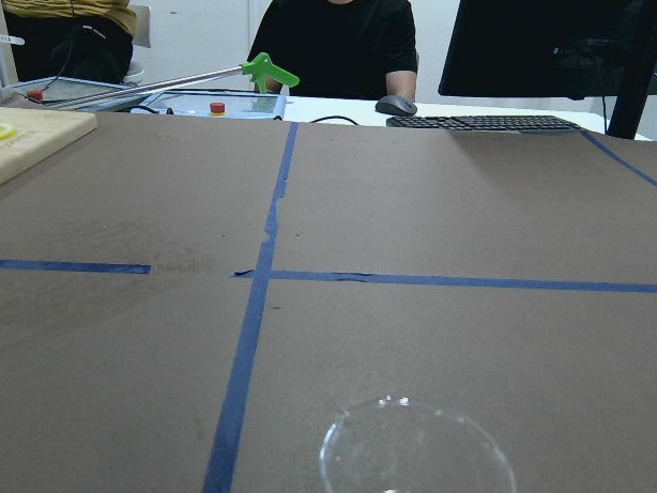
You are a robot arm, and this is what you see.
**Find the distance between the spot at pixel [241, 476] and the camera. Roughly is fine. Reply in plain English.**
Looking through the camera, the spot at pixel [241, 476] is about 19 cm away.

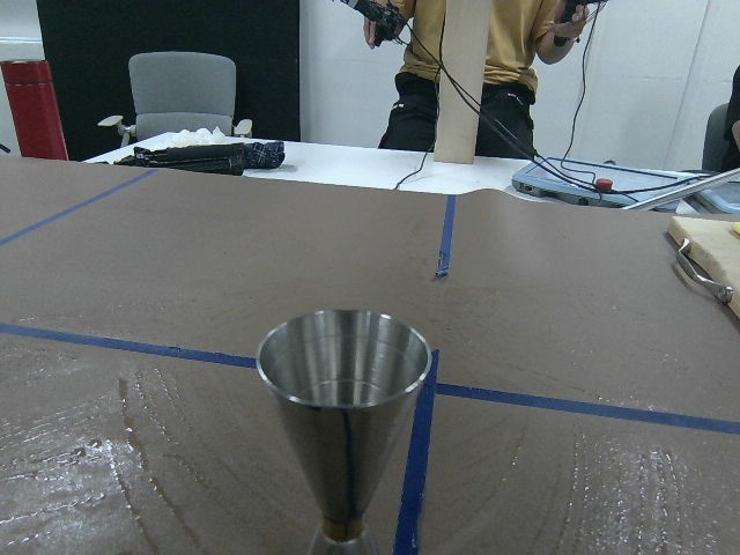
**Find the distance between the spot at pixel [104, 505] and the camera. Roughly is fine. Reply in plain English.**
Looking through the camera, the spot at pixel [104, 505] is about 24 cm away.

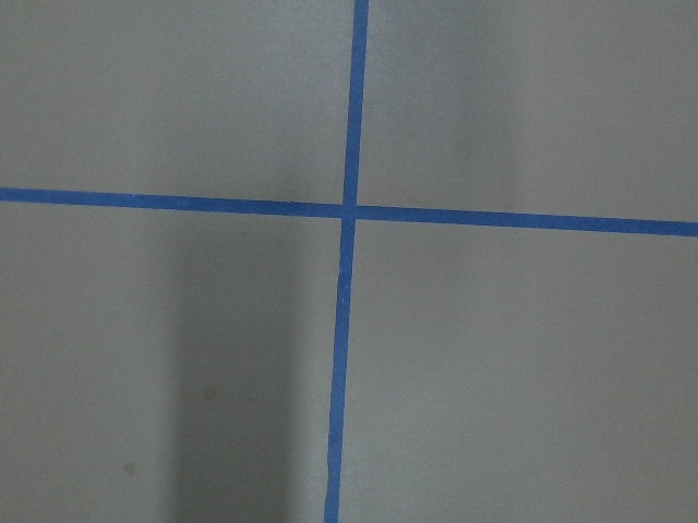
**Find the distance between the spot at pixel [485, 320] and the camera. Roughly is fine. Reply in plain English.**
Looking through the camera, the spot at pixel [485, 320] is about 36 cm away.

